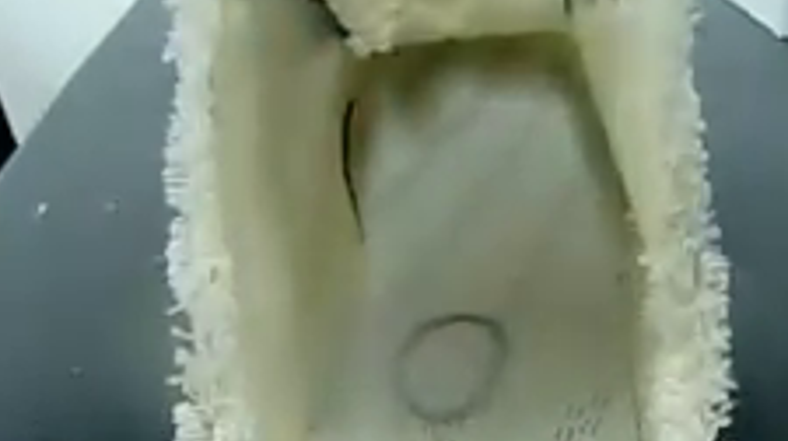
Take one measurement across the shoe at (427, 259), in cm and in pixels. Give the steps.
Physical size ≈ 7.6 cm
Edges: (172, 270), (714, 247)
Size in the image = √((714 − 172)² + (270 − 247)²) = 542 px
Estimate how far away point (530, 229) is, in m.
0.188
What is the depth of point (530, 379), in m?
0.149
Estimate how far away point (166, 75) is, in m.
0.308
